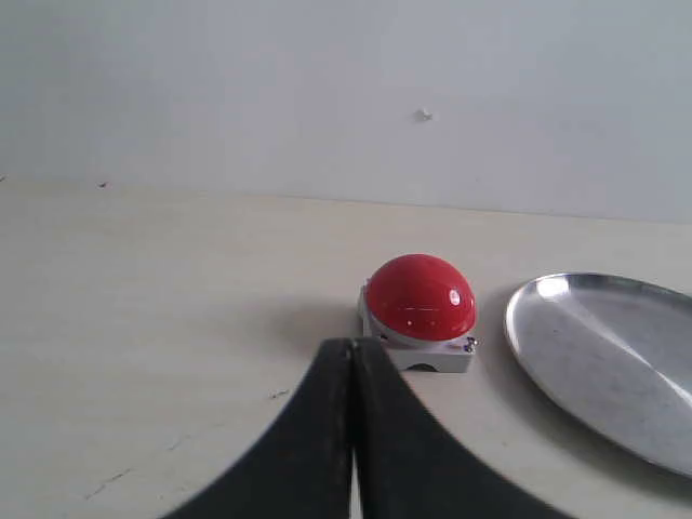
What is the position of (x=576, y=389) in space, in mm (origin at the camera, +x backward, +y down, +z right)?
(-409, 118, 178)

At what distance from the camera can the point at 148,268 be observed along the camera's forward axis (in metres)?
0.514

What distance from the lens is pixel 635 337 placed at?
1.570 feet

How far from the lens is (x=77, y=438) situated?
33.4 centimetres

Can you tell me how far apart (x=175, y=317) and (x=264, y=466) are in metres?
0.404

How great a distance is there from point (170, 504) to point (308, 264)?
279 mm

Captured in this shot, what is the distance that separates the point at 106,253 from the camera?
0.531 meters

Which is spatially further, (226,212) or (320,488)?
(226,212)

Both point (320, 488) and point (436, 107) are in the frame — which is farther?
point (436, 107)

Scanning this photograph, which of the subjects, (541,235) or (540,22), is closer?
(540,22)

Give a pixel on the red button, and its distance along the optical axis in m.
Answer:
[421,297], 0.391 m

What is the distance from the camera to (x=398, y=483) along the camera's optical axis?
2.55 inches

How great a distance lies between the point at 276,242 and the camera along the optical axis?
0.581 meters

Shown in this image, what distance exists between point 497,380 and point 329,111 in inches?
14.33

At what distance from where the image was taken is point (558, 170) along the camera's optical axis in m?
0.674

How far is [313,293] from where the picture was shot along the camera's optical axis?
0.498 m

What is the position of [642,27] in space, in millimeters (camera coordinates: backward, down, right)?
(-583, -225, 324)

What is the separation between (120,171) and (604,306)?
572 millimetres
